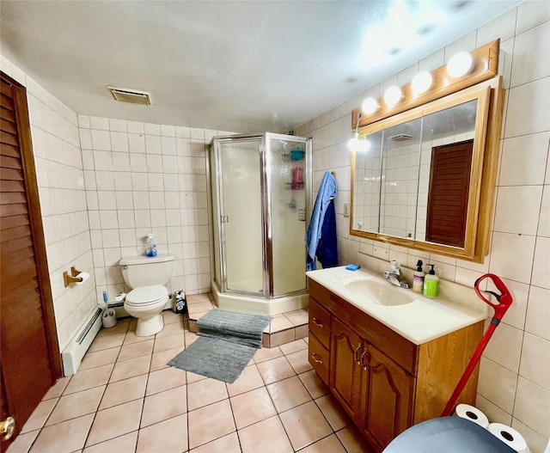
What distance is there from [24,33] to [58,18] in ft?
0.85

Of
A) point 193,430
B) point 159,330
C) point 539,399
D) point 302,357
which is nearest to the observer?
point 539,399

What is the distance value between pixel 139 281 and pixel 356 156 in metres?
2.41

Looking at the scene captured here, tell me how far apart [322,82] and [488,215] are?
4.22 feet

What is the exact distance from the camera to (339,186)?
205 cm

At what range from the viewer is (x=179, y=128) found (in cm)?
261

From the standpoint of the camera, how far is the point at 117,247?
252 cm

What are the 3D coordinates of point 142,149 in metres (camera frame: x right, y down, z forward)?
(-1.42, -0.82, 2.50)

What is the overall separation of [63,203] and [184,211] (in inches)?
41.8

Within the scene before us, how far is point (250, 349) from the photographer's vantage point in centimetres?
206

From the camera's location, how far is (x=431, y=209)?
1.34 meters

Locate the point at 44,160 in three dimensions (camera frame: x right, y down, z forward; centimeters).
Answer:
(-163, -47, 166)

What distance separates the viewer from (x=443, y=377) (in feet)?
3.41

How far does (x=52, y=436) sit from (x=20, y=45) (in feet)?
6.98

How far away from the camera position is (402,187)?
1.50 meters

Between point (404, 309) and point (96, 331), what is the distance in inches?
108

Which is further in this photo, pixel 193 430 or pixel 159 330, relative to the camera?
pixel 159 330

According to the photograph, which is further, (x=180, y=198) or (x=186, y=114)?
(x=180, y=198)

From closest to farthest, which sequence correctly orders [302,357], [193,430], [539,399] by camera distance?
[539,399]
[193,430]
[302,357]

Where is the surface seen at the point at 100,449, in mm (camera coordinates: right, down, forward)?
(-932, 1193, 1259)

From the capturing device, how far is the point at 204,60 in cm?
137

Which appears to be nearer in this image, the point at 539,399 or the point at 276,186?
the point at 539,399

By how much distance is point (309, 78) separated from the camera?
5.21ft
